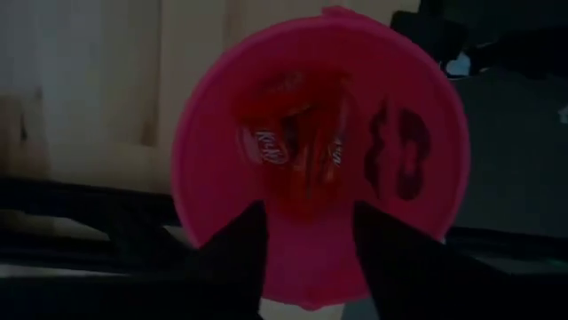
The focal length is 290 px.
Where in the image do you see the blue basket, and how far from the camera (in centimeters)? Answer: no blue basket visible
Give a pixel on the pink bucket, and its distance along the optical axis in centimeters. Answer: 213,116, 15.9 cm
